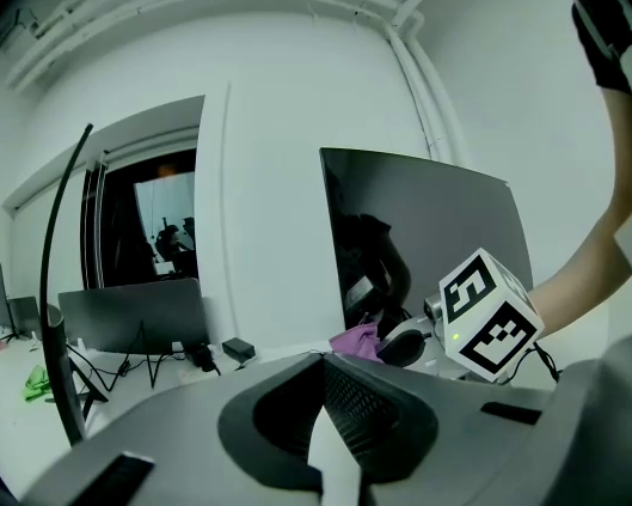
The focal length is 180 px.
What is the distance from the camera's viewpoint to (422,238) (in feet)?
0.955

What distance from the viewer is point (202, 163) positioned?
585 millimetres

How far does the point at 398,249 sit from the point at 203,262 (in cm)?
60.5

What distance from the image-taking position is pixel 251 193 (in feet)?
2.093

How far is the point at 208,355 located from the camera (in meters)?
0.403

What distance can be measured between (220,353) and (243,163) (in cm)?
65.6

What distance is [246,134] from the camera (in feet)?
2.114

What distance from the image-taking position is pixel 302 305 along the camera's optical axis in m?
0.648

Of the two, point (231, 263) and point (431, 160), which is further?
point (231, 263)

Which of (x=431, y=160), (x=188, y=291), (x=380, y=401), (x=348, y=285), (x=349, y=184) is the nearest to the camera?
(x=380, y=401)

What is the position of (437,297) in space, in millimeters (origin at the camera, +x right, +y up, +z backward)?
(134, -48, -170)

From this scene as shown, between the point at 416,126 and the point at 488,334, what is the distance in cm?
113.4

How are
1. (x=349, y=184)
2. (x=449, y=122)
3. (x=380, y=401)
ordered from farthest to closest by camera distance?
(x=449, y=122)
(x=349, y=184)
(x=380, y=401)

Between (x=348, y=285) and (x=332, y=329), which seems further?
(x=332, y=329)

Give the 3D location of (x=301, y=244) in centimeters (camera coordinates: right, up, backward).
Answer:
(-5.3, 3.1, -66.1)

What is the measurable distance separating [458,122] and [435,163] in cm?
95.4

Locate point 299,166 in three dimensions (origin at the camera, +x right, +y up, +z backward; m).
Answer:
(-0.068, 0.339, -0.678)

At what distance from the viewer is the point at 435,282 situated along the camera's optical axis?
279mm

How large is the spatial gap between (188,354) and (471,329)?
0.586 meters

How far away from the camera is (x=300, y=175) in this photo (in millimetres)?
676

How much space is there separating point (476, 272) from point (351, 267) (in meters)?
0.165

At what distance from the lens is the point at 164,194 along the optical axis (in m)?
0.854

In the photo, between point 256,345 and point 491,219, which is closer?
point 491,219
